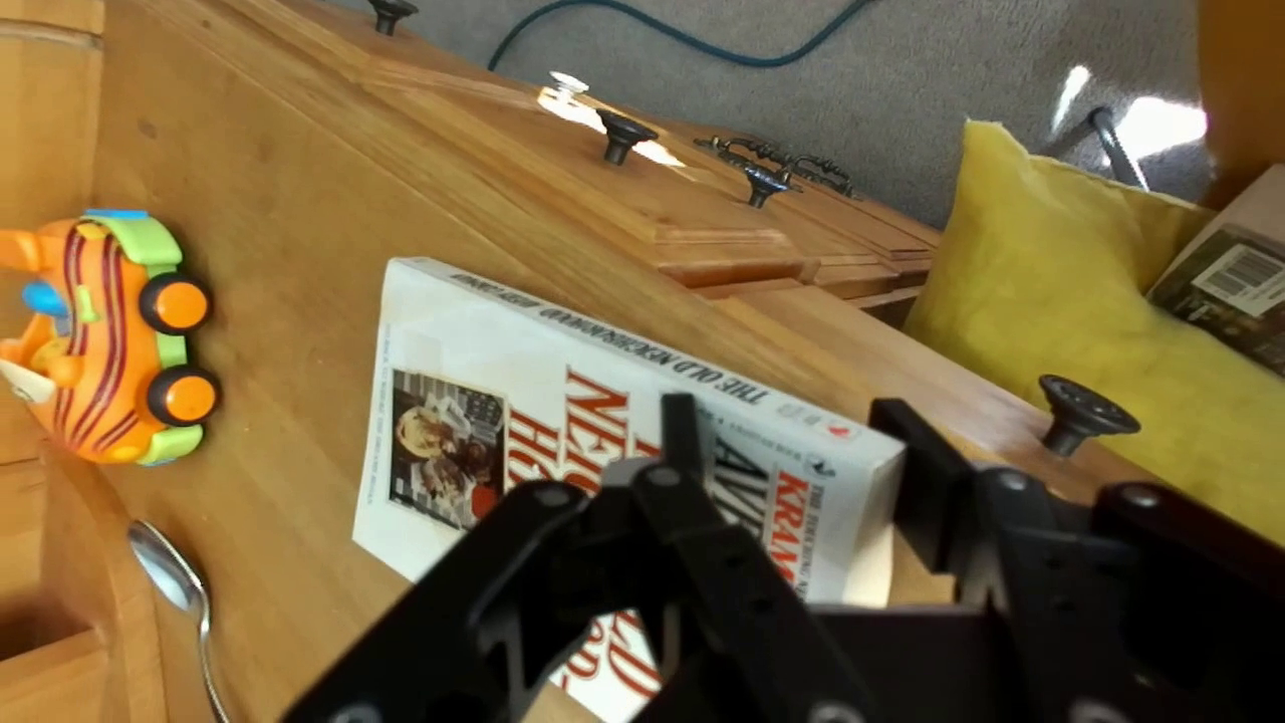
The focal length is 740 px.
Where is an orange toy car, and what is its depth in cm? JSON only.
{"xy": [109, 340], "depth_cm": 33.0}
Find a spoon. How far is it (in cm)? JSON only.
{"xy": [172, 568], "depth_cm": 38.7}
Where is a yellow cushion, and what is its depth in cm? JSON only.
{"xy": [1055, 271], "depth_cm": 37.9}
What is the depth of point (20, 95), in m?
0.372
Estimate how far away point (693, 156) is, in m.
0.578
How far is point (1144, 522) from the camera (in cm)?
11.2
